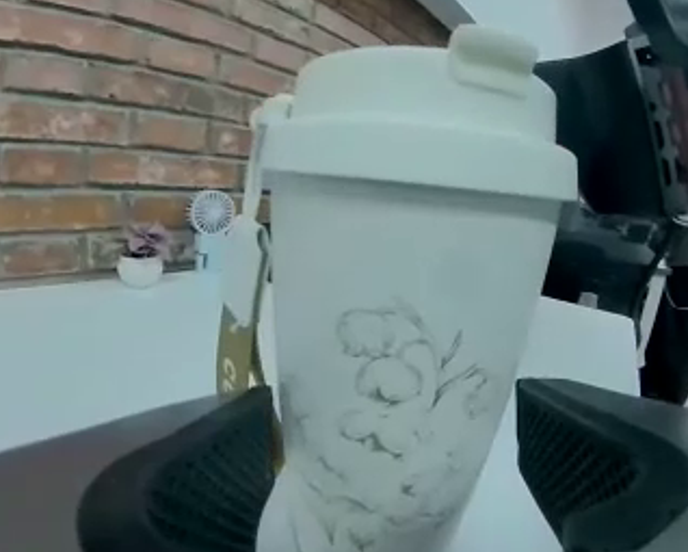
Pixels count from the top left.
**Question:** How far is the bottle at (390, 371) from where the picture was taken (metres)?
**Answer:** 0.066

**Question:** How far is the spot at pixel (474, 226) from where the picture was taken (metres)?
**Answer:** 0.052

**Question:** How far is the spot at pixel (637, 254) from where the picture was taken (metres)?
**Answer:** 0.828

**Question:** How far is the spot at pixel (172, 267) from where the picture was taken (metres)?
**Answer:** 0.498

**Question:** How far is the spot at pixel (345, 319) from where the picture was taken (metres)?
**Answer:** 0.064

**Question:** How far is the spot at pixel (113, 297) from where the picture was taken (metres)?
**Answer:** 0.382

